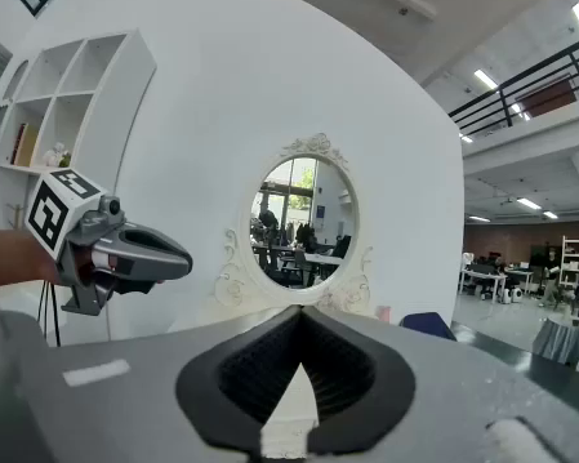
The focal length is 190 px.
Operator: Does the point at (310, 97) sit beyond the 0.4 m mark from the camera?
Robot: Yes
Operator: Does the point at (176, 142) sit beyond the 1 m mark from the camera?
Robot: No
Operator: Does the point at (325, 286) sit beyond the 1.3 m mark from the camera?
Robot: No
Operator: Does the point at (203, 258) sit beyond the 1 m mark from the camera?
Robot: No
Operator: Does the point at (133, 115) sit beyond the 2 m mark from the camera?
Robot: No
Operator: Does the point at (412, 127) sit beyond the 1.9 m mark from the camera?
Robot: No
